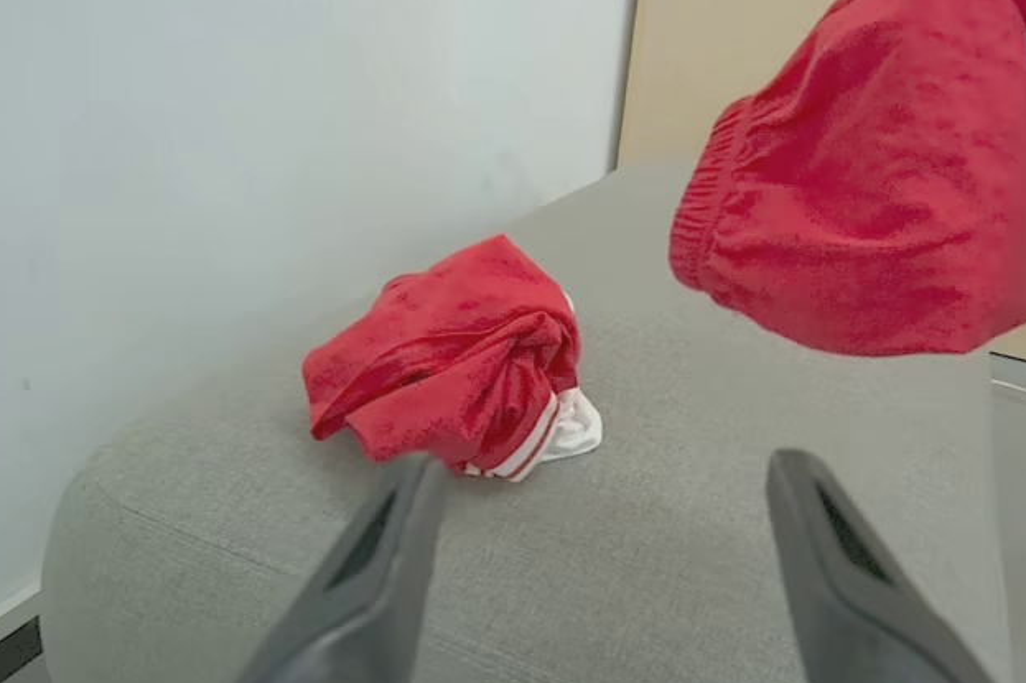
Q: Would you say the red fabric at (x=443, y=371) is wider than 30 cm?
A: nope
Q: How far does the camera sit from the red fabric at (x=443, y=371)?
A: 42 cm or so.
